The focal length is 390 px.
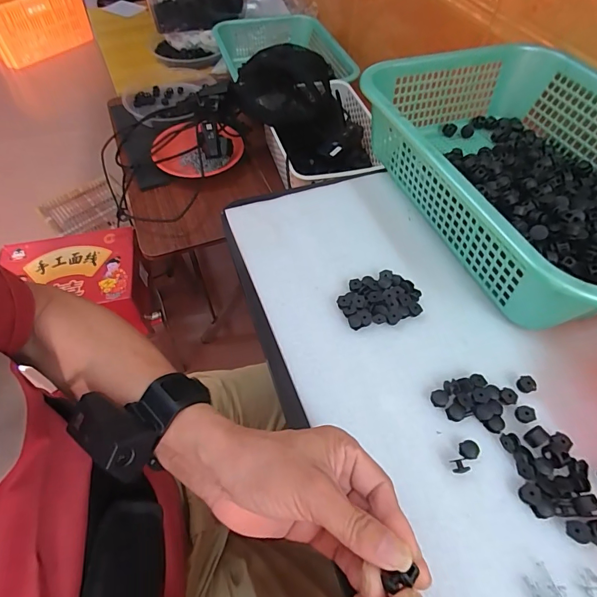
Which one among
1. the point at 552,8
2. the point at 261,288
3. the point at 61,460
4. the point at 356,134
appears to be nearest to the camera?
the point at 61,460

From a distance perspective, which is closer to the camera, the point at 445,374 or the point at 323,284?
the point at 445,374

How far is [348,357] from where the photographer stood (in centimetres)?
36.7

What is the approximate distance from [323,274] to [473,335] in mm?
156

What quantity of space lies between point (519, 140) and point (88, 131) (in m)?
1.734

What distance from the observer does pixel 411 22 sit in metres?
1.046

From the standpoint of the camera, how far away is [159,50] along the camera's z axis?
105.8cm

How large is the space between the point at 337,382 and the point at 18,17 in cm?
243.3

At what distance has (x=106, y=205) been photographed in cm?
104.7

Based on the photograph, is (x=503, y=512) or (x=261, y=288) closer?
(x=503, y=512)

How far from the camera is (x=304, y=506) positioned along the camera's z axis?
0.235 metres

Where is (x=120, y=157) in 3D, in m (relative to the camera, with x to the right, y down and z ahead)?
(-0.394, -0.312, 0.820)

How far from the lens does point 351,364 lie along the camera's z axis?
362 millimetres

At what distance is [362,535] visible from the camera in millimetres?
233

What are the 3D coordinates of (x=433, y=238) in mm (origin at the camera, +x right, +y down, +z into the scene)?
(150, -69, 453)

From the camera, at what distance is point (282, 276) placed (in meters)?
0.421

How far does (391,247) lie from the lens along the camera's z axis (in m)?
0.452

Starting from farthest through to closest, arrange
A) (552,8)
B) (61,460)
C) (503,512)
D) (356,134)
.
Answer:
(356,134), (552,8), (503,512), (61,460)

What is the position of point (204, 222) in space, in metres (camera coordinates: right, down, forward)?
(-0.186, -0.151, 0.748)

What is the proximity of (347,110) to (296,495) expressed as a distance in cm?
83.1

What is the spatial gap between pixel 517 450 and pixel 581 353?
0.425ft

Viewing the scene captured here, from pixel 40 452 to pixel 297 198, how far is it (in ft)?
1.211

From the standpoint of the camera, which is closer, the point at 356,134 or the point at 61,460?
the point at 61,460
